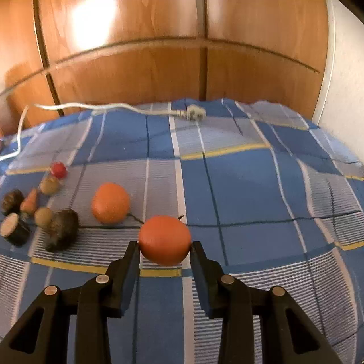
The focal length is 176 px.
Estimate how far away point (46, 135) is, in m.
0.323
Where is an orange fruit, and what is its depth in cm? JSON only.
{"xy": [164, 240], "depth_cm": 11.5}
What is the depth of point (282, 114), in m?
0.328
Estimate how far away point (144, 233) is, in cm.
12.3
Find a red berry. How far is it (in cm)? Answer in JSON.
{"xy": [59, 169], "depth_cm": 21.6}
